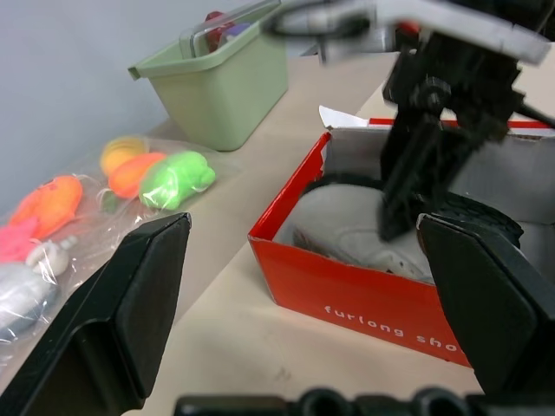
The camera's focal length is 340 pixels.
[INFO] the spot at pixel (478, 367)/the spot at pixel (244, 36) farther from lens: the spot at pixel (244, 36)
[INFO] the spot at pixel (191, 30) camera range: 54.5cm
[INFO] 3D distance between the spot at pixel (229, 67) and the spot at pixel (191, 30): 15.9cm
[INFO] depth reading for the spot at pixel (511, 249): 7.3cm
